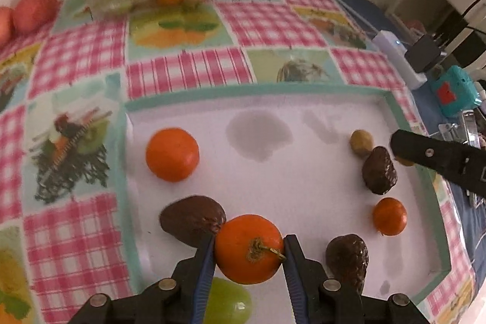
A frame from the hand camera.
Camera-frame coordinates of the wrinkled dark avocado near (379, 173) (x right, y down, z forward), in centimetres? Answer: (11.9, -0.4, 18.7)
